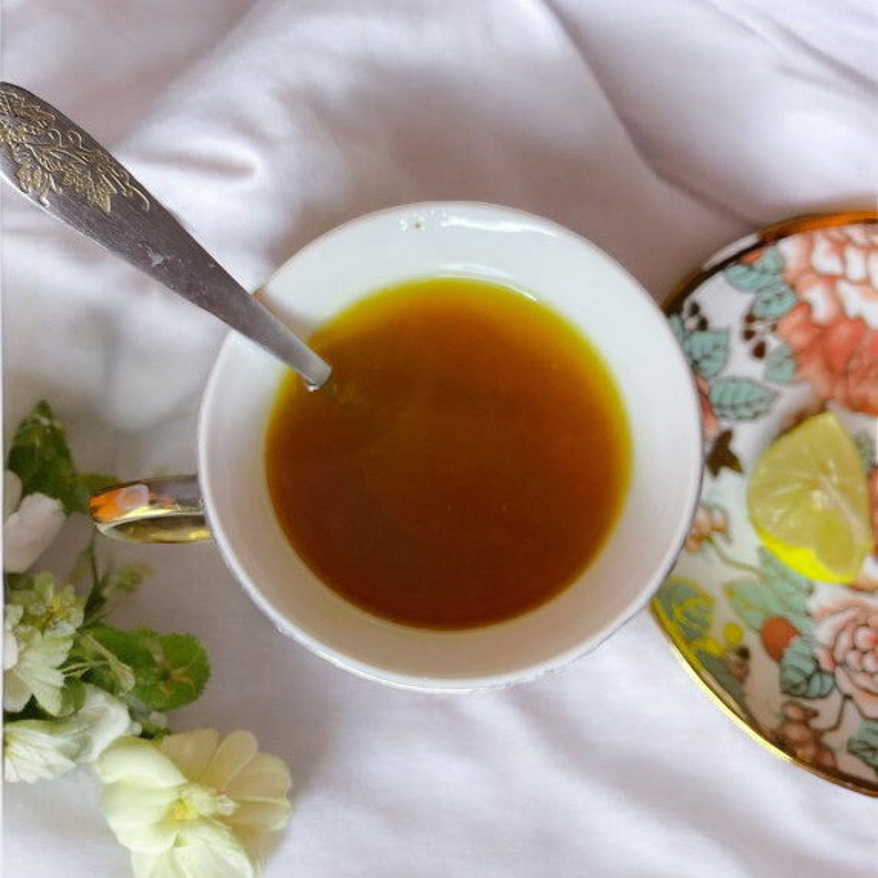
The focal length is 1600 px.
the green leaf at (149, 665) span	1.0 inches
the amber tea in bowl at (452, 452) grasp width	3.7 inches
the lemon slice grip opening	1.0 inches
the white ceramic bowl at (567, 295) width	3.6 inches
